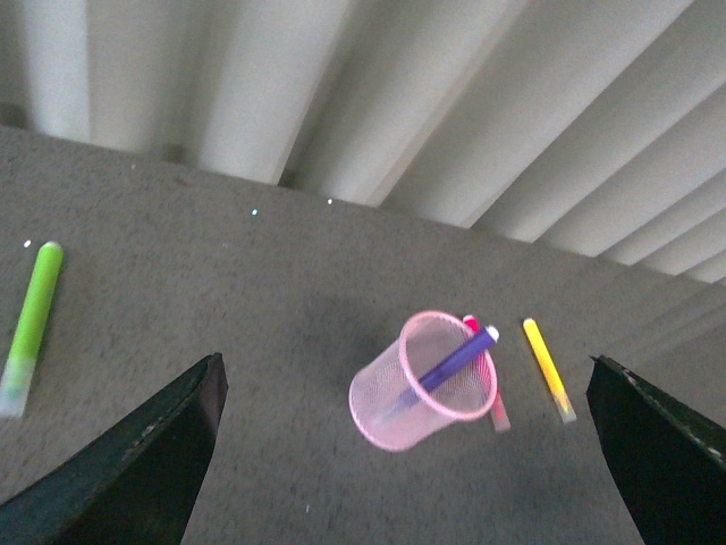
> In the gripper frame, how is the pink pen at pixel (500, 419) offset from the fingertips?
5.3 inches right, 11.5 inches down and 10.1 inches forward
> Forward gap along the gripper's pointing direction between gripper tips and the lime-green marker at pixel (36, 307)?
approx. 7.3 inches
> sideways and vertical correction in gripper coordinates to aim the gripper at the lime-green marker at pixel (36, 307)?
9.3 inches left and 4.1 inches down
